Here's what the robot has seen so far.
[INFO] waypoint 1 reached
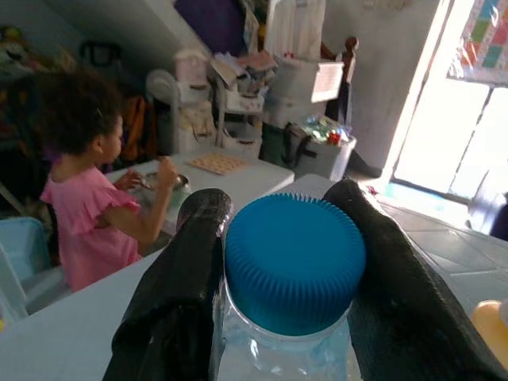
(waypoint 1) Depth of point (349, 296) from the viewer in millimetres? 63 millimetres
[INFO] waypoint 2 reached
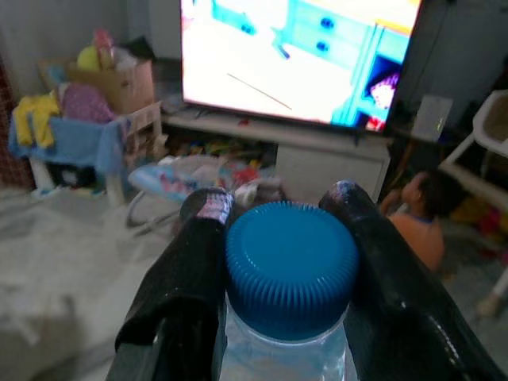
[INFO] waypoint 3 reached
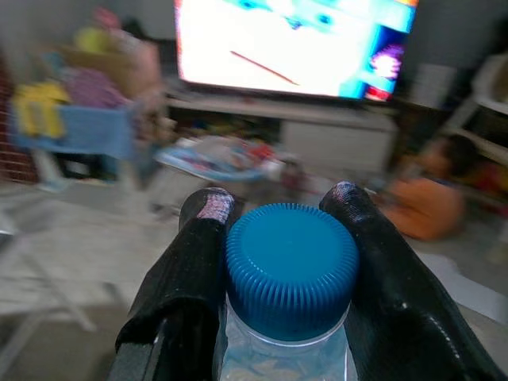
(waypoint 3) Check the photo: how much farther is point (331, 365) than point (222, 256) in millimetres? 24 millimetres
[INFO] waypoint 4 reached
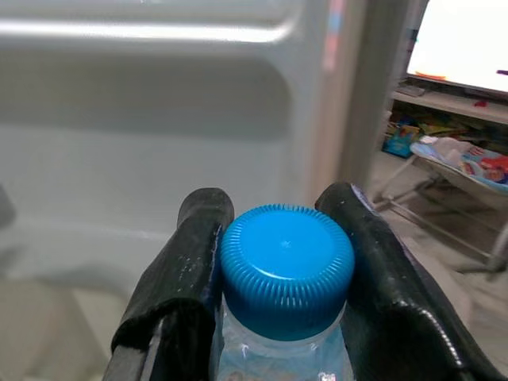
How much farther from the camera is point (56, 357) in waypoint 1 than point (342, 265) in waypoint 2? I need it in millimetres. 179 millimetres
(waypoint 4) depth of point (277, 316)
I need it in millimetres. 63 millimetres
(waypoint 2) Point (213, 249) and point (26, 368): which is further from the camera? point (26, 368)
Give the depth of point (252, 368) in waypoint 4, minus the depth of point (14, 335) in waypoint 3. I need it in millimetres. -832 millimetres
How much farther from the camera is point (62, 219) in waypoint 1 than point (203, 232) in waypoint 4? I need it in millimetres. 756 millimetres
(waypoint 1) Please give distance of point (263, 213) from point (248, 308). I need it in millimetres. 21 millimetres
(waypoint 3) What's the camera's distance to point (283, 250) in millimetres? 65 millimetres
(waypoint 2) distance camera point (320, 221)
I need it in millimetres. 74 millimetres
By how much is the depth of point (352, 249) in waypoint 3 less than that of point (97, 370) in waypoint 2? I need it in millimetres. 811 millimetres
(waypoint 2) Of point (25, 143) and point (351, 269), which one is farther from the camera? point (25, 143)
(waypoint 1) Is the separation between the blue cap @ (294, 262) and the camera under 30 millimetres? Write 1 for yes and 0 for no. 0
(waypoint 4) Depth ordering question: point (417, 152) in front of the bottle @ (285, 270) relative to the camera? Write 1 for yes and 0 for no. 0
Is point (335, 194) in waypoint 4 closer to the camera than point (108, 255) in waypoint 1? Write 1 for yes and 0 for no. 1
